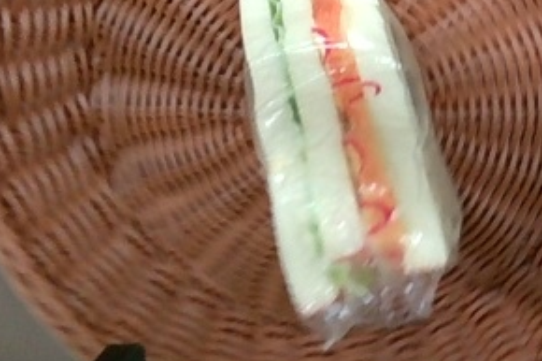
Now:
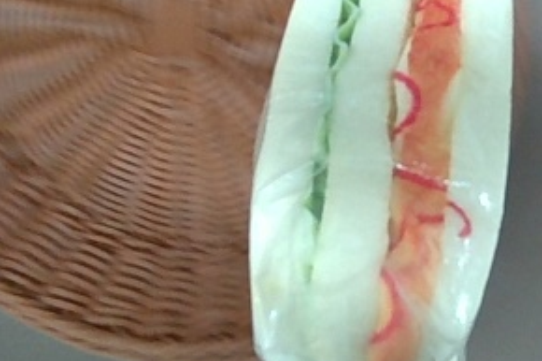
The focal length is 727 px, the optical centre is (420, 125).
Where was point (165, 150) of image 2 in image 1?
hidden
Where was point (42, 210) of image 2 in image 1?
[176, 299]
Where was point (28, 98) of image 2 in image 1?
[163, 183]
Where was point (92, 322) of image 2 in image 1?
out of view
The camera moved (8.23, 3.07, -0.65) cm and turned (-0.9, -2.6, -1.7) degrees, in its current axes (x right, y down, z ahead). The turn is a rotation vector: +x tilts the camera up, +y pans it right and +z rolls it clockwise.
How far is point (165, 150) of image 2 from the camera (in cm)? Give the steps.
Same point in image 1: hidden, so can't triangulate
Estimated depth ≈ 34.2 cm
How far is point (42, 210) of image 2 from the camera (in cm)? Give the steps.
Same point in image 1: (176, 299)
Lens distortion: small
Corrected for the turn = (176, 299) rotated by (0.9, 2.6, 1.7) degrees = (208, 278)
Disparity in x = 208 - 42 = 166 px
Pixels from centre = 208 - 420 = -212 px
Depth = (focal length * move right - pixels from centre * move ahead) / disparity = (727 * 8.23 - (-212) * (-0.65)) / 166 = (5983.21 - 137.8) / 166 = 5845.41 / 166 = 35.2 cm
